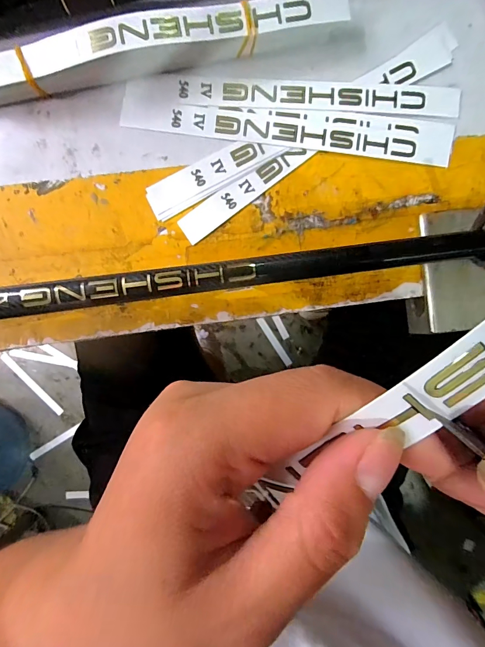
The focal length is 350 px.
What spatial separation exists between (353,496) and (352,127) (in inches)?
9.56

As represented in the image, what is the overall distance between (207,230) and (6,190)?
14.1cm

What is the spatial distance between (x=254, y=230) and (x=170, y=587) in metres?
0.209

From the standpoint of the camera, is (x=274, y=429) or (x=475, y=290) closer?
(x=274, y=429)

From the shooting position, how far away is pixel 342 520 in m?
0.080

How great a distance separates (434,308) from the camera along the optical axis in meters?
0.243

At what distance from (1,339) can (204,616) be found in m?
0.238

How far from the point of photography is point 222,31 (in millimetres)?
217

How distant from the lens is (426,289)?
24.5 cm

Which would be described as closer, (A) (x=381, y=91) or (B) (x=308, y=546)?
(B) (x=308, y=546)

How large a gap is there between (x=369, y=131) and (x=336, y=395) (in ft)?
0.737

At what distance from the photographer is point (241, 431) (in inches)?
3.28

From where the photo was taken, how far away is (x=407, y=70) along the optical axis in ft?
0.786

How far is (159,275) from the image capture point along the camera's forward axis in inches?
8.24

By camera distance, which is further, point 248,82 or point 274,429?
point 248,82

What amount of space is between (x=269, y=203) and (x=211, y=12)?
0.119 metres

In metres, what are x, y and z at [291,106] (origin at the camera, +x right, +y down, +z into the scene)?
(0.034, -0.151, 0.240)

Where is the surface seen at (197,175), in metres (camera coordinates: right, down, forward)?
(-0.031, -0.103, 0.241)

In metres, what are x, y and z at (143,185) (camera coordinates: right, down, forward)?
(-0.069, -0.096, 0.240)

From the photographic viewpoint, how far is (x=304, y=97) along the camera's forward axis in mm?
239

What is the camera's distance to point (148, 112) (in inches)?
9.36
